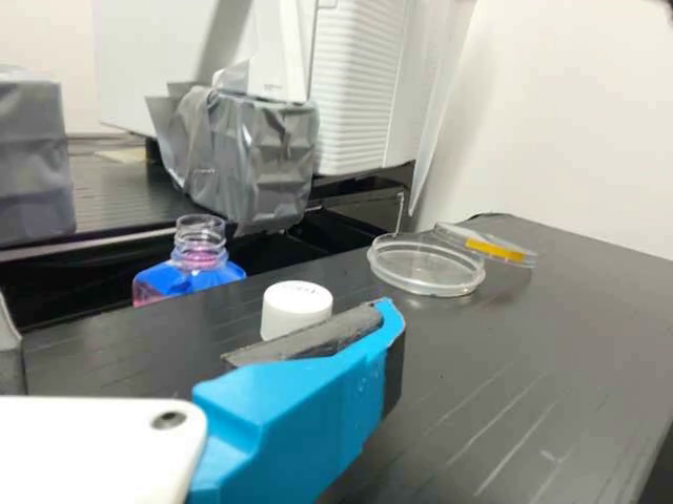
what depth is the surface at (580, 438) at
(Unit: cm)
21.3
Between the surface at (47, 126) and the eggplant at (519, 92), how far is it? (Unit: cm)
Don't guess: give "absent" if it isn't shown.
absent
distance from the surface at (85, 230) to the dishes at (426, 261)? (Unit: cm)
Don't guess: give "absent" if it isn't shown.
27.9
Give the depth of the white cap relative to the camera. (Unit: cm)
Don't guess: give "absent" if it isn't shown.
24.3
